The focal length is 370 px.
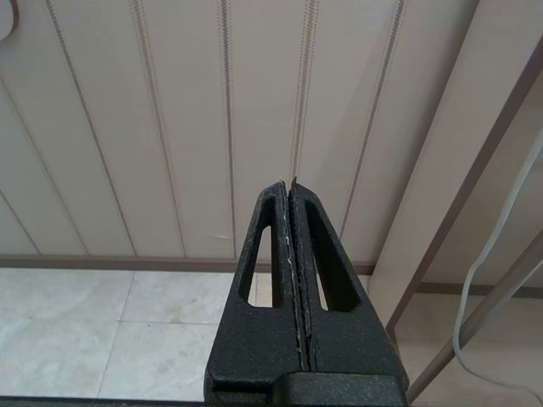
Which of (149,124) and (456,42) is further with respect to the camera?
(149,124)

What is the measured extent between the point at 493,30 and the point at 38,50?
62.9 centimetres

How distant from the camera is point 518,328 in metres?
0.901

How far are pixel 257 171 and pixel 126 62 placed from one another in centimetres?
30.0

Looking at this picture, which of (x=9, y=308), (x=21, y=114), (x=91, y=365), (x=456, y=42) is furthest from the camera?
(x=9, y=308)

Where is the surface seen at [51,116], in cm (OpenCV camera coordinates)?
(-38.6, -15.3, 63.4)

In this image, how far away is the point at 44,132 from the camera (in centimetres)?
65.7

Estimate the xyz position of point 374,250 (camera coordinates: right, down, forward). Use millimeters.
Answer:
(250, 113, 912)

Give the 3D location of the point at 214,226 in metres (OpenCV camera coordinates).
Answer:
(-0.132, 0.052, 0.850)

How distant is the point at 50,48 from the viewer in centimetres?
54.8

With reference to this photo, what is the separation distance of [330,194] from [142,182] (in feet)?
1.271

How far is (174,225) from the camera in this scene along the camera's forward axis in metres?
0.844

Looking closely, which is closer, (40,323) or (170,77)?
(170,77)

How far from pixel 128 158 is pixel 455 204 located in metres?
0.571

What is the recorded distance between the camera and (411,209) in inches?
28.55

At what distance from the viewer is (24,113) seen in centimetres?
62.8

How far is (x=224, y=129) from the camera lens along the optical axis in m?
0.659

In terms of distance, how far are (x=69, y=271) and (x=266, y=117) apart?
674 millimetres

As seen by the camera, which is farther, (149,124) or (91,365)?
(91,365)

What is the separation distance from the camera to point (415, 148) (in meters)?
0.689

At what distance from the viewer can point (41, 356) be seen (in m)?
0.786

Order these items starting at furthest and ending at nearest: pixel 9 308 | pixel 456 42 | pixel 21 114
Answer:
pixel 9 308 → pixel 21 114 → pixel 456 42

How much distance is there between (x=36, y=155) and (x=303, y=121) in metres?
0.512
